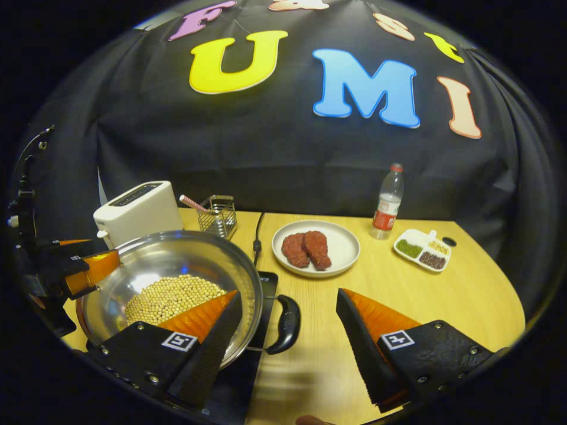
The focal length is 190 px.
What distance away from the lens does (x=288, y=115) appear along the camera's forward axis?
0.467 metres

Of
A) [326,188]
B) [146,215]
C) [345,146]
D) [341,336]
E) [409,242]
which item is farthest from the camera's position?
[326,188]

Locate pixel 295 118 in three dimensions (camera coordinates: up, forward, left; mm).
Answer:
(299, 468, -33)

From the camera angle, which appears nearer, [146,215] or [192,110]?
[146,215]

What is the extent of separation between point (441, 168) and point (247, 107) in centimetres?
65.5

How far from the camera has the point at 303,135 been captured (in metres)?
0.489

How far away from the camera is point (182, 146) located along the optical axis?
0.524m

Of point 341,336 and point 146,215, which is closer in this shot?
point 341,336

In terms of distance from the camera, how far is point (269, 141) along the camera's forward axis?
1.655 ft

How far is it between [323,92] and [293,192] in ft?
1.180

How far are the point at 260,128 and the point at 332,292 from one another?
1.637ft

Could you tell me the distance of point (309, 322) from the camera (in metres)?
0.256

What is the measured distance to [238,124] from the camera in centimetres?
48.4

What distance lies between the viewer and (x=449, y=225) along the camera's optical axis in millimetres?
505

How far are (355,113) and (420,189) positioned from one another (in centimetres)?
34.4

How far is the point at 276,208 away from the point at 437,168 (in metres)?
0.577

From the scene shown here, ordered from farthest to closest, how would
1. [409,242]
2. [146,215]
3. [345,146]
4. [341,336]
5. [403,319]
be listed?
[345,146] → [409,242] → [146,215] → [341,336] → [403,319]

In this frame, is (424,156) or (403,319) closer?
(403,319)

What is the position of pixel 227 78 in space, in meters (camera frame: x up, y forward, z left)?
(0.450, 0.407, 0.169)

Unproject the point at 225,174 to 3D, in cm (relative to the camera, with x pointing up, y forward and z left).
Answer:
(13.6, 56.2, 18.0)

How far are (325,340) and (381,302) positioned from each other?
13.7 cm

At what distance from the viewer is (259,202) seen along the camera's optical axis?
0.598 m

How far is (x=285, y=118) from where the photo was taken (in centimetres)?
47.1
